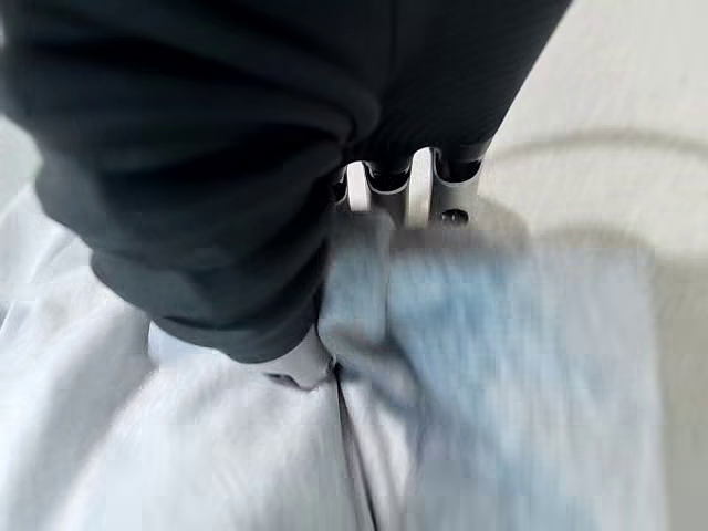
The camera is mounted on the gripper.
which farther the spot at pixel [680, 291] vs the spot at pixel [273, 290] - The spot at pixel [680, 291].
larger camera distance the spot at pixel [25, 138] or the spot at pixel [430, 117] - The spot at pixel [25, 138].
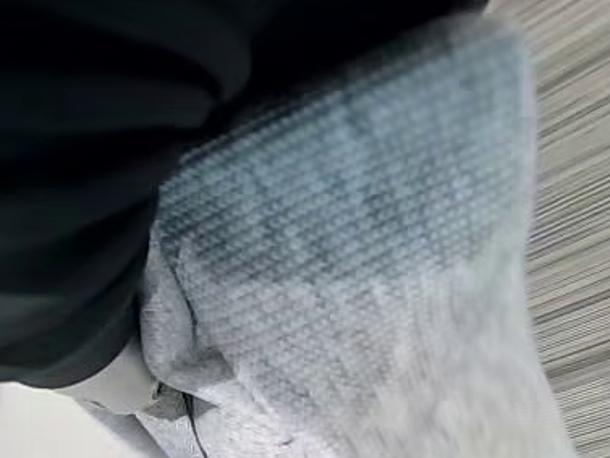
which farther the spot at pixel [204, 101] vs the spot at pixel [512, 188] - The spot at pixel [512, 188].
